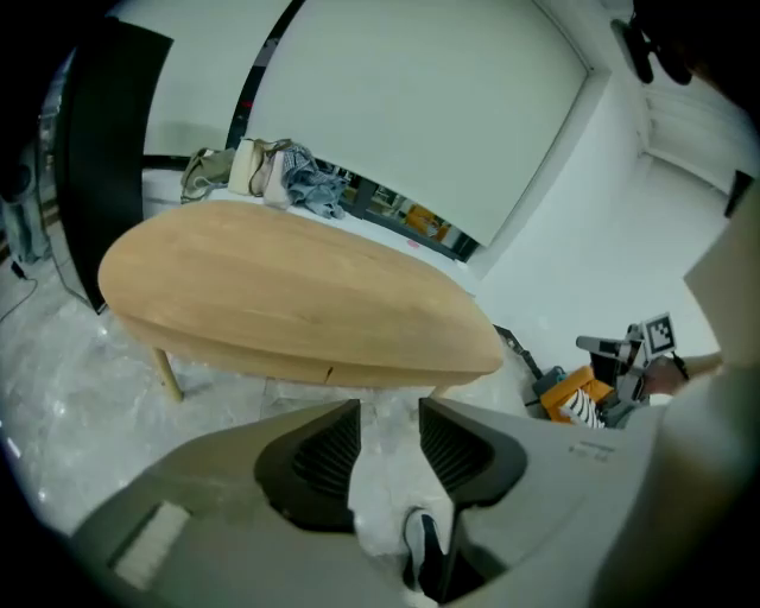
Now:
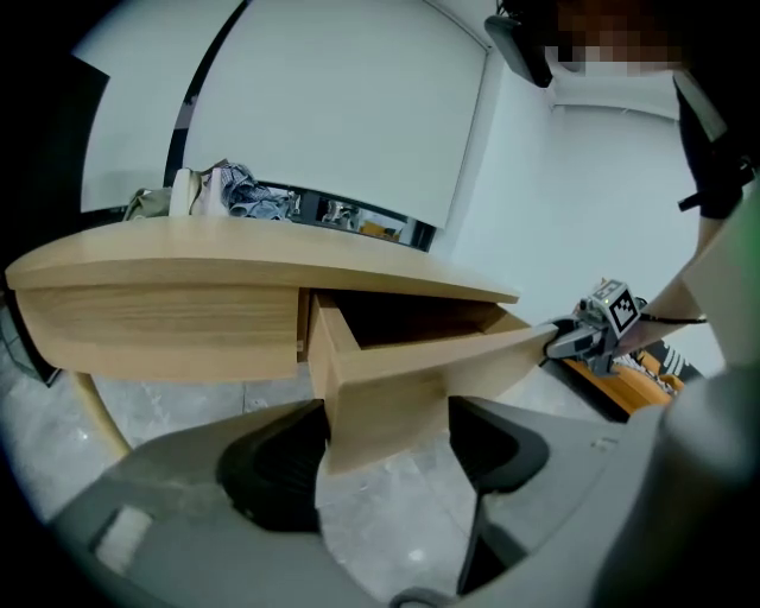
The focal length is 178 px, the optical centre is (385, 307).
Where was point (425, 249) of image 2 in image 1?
[464, 259]
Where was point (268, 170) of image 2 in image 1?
[330, 150]
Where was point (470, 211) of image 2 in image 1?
[518, 239]
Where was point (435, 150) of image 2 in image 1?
[503, 166]
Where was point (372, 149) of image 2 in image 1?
[438, 151]
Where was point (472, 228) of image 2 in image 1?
[514, 255]
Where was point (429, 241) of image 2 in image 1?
[469, 253]
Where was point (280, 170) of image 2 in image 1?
[342, 153]
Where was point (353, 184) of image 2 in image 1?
[410, 183]
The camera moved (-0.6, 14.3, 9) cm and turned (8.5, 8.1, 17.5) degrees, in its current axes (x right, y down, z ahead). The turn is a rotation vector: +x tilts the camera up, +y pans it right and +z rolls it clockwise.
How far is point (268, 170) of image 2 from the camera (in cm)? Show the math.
Same point in image 1: (330, 150)
Lens distortion: too large to triangulate
Estimated depth ≈ 70.0 cm
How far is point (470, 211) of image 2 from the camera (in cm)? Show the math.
Same point in image 1: (518, 239)
Lens distortion: too large to triangulate
Estimated depth ≈ 109.7 cm
